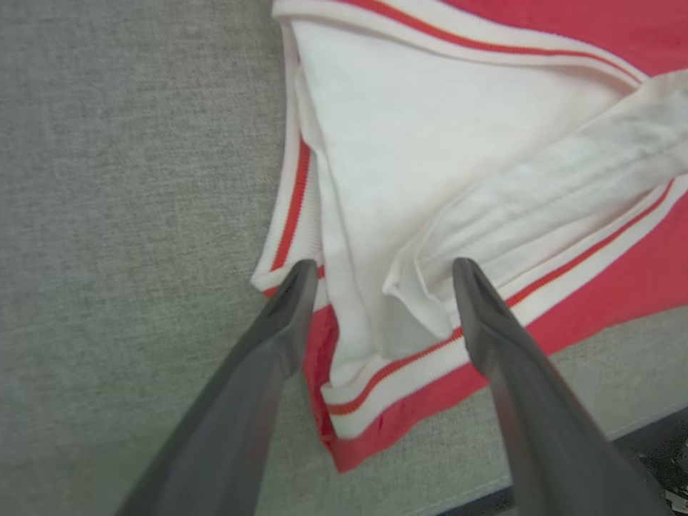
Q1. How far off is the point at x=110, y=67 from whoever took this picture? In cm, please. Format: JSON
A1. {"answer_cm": 10.7}

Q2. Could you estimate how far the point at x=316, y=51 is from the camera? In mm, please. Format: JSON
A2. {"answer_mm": 100}

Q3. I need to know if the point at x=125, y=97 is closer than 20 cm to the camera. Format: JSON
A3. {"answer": true}

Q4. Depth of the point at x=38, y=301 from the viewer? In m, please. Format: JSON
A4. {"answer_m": 0.104}

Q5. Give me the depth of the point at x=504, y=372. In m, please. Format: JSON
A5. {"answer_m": 0.070}

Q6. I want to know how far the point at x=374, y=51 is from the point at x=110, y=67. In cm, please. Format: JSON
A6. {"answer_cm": 8.1}

